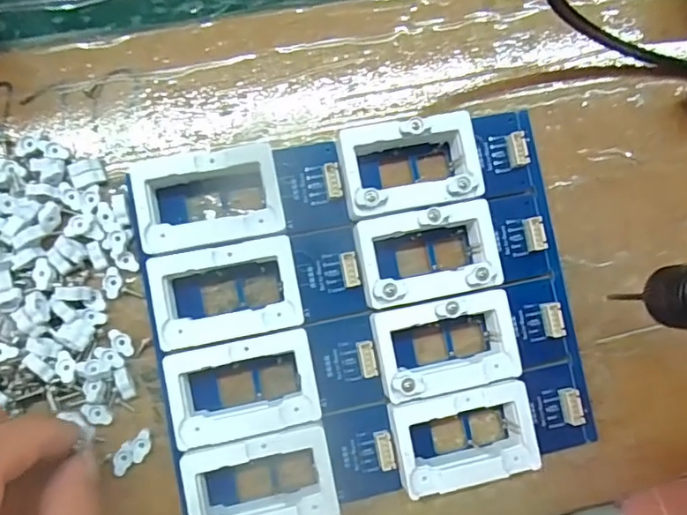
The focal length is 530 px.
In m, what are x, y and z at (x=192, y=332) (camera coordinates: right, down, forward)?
(-0.064, 0.032, 0.226)

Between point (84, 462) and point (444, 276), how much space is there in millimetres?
163

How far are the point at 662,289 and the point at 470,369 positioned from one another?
0.271 ft

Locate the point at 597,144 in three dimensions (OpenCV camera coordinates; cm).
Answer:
(12.7, -5.7, 26.8)

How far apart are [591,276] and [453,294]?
80mm

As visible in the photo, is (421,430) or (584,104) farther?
(584,104)

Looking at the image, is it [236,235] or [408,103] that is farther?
[408,103]

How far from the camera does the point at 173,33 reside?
24.9 cm

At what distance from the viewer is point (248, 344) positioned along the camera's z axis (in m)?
0.228

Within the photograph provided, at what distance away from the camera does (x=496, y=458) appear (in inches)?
9.28

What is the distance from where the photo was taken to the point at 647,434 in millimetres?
263

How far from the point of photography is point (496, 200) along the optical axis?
10.24 inches

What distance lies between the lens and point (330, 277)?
24.7cm

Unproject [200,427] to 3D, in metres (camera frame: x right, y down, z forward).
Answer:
(-0.060, 0.071, 0.223)

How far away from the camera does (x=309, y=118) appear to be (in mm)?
254

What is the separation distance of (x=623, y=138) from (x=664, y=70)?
42mm

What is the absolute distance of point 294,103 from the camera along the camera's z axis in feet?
0.832

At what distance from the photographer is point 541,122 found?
26.6 centimetres

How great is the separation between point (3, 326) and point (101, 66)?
12.2 cm

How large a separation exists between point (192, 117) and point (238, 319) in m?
0.097
